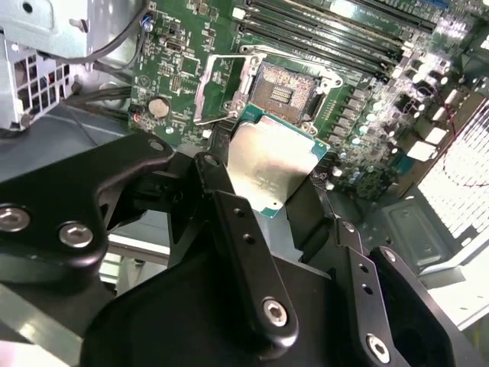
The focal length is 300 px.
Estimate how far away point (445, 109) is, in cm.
28.7
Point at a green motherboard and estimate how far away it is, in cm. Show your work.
Position in the image: (359, 73)
Opposite edges: (131, 99), (463, 99)
Span in the image = 463 - 131 = 332 px
True span ≈ 32.2 cm
Distance = focal length × true span / span in the image = 300 × 32.2 / 332 = 29.1 cm
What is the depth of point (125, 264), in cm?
44.6
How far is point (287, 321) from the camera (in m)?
0.063
